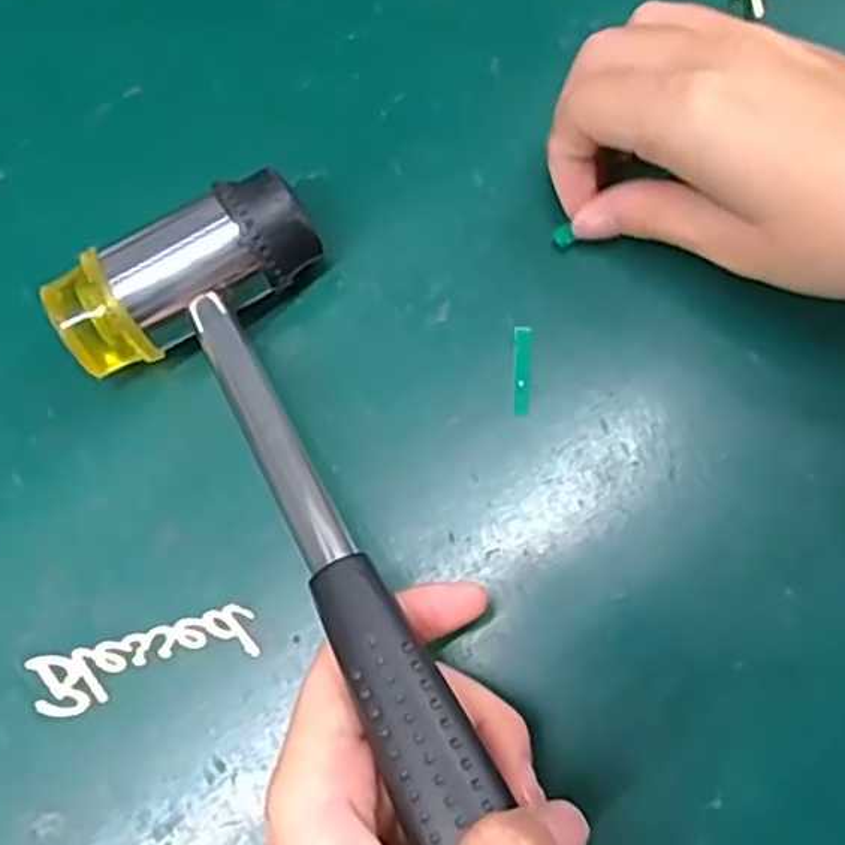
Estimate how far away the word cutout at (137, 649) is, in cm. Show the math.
Opposite edges: (33, 706), (258, 645)
Physical size ≈ 6.8 cm
Size in the image = sqrt((258 - 33)^2 + (706 - 645)^2) = 233 px
Focal length ≈ 910 px
Depth = focal length * physical size / size in the image = 910 * 6.8 / 233 = 26.6 cm
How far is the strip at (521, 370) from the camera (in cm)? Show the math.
Opposite edges: (523, 326), (521, 415)
Physical size ≈ 2.8 cm
Size in the image = sqrt((523 - 521)^2 + (415 - 326)^2) = 89 px
Depth = focal length * physical size / size in the image = 910 * 2.8 / 89 = 28.6 cm
